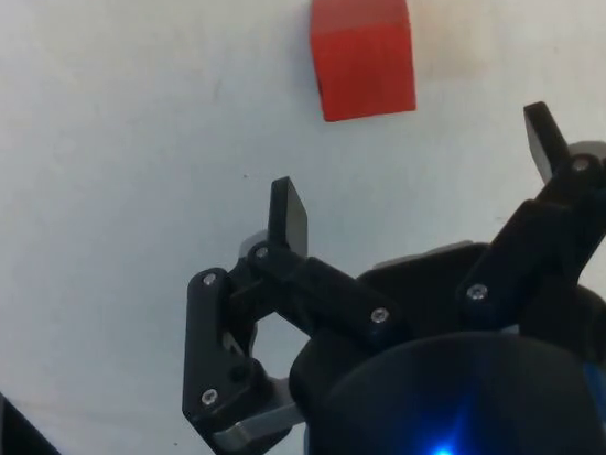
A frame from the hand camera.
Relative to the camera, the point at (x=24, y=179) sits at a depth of 45.0 centimetres.
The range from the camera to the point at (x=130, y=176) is 44.6 centimetres.
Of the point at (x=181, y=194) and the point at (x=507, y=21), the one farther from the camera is the point at (x=181, y=194).
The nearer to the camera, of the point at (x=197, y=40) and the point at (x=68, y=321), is the point at (x=197, y=40).
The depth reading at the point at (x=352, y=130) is 41.6 centimetres.
